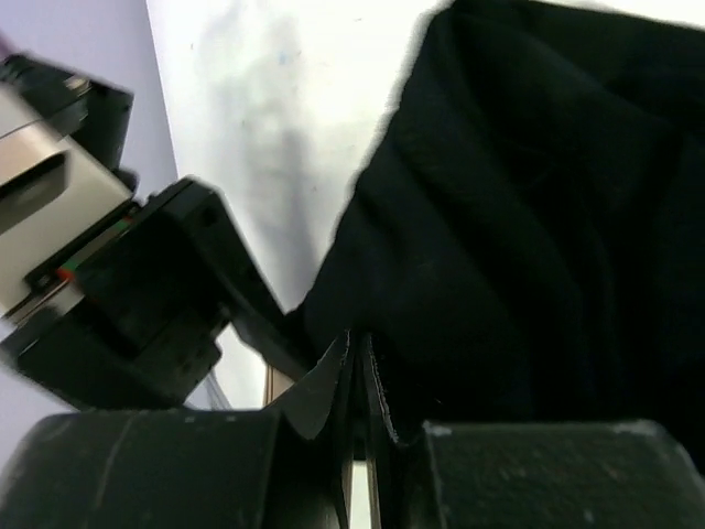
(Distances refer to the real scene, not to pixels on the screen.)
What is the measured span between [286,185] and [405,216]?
126mm

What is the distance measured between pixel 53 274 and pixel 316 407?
0.12 meters

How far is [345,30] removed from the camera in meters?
0.16

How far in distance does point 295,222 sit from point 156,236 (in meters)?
0.08

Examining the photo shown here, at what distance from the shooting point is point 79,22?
0.47m

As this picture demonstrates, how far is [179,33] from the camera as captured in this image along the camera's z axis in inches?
14.62

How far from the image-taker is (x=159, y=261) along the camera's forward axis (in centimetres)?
17.5

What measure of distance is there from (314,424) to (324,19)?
0.511 ft

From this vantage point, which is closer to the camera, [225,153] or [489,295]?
[489,295]

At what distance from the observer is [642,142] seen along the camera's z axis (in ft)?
0.25

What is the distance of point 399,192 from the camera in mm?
124

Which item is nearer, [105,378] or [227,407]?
[105,378]

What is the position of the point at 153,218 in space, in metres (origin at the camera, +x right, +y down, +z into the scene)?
(-0.080, -0.020, 0.167)

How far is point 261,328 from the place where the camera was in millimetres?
192

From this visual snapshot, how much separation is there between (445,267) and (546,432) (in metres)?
0.08

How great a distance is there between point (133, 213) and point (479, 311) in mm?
139

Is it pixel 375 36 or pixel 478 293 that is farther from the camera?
pixel 375 36

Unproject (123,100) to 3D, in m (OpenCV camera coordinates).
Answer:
(-0.118, -0.085, 0.212)

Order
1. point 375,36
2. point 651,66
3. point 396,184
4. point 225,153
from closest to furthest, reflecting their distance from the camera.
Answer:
point 651,66 < point 396,184 < point 375,36 < point 225,153

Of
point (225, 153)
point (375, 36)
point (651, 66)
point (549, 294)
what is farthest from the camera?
point (225, 153)

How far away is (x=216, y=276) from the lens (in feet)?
0.59

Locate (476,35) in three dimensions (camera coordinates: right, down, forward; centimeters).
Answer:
(2.7, -5.5, 10.0)

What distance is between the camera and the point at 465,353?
0.368ft
